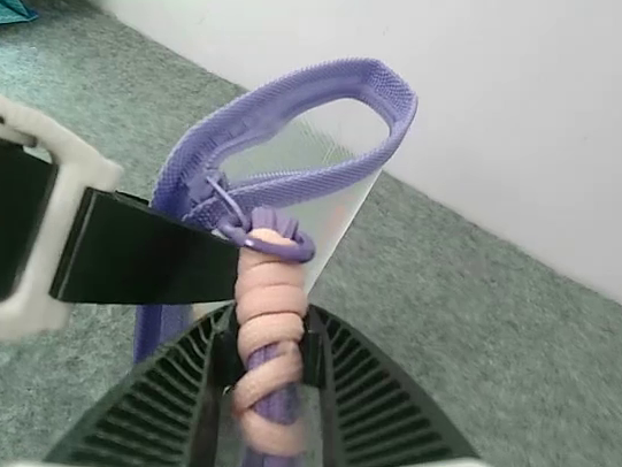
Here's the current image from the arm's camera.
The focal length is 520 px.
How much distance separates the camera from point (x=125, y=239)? 131 mm or so.
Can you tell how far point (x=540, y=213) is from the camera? Depth: 468 mm.
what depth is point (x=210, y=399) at It's roughly 103 mm from the lens.
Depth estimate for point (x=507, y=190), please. It's roughly 472 mm from the lens.
